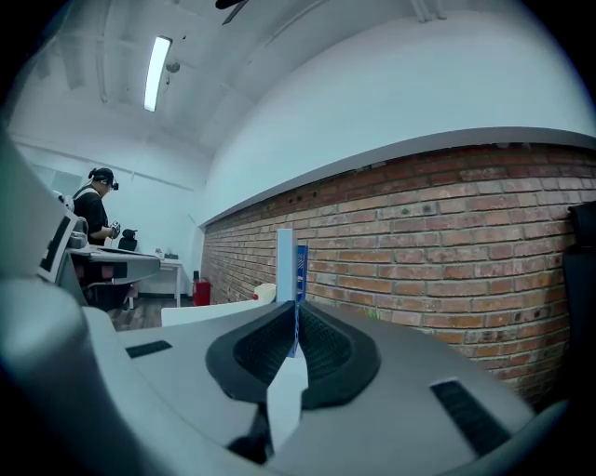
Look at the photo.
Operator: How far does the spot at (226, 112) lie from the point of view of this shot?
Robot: 68.1 inches.
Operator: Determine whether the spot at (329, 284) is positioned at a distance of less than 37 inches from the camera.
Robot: Yes.
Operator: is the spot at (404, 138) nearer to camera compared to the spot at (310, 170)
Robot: Yes.
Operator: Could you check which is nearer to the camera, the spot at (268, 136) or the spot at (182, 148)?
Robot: The spot at (268, 136).
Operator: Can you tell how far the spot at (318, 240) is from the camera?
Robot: 28.7 inches.
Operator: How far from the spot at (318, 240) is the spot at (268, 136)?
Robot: 38.3 inches.
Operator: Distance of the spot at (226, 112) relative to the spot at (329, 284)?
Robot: 111.4 inches.
